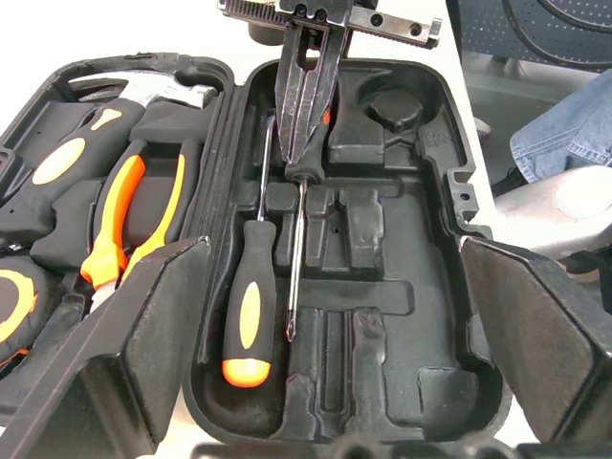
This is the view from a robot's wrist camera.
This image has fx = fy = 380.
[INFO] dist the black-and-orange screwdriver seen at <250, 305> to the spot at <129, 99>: 0.17 metres
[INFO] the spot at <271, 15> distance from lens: 0.19 metres
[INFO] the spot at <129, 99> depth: 0.25 metres
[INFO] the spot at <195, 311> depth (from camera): 0.09 metres
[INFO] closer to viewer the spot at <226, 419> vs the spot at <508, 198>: the spot at <226, 419>
